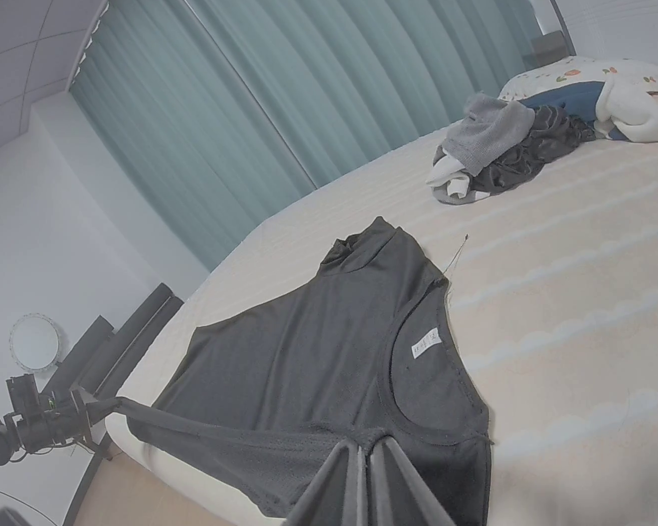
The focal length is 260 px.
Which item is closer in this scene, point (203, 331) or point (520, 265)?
point (520, 265)

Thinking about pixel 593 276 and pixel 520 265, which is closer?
pixel 593 276

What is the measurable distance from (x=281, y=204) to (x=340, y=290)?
170.9cm

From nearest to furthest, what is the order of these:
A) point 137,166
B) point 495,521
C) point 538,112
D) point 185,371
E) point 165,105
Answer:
1. point 495,521
2. point 538,112
3. point 185,371
4. point 165,105
5. point 137,166

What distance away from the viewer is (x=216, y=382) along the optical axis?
400 millimetres

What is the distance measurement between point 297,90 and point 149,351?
1600 millimetres

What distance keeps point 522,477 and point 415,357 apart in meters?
0.137

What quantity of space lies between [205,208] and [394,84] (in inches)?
69.93

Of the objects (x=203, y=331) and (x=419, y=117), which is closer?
(x=203, y=331)

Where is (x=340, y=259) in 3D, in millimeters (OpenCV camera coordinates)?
(21, -6, 473)

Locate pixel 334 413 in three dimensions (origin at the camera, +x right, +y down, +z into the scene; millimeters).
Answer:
(3, 142, 221)

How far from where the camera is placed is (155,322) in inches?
84.40

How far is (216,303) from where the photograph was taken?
79.2 centimetres

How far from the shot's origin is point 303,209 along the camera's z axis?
1197 millimetres

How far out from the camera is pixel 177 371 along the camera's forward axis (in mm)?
517

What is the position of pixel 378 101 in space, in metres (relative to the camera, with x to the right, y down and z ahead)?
(0.267, -0.950, 1.401)

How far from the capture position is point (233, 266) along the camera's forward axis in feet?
3.586

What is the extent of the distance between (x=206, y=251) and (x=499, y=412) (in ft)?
9.164

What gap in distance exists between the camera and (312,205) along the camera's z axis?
3.750 feet

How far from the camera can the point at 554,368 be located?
0.438 feet

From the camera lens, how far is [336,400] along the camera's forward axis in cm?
23.2

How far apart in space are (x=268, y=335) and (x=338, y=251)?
7.62 inches

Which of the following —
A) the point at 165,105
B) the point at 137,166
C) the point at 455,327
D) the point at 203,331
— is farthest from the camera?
the point at 137,166
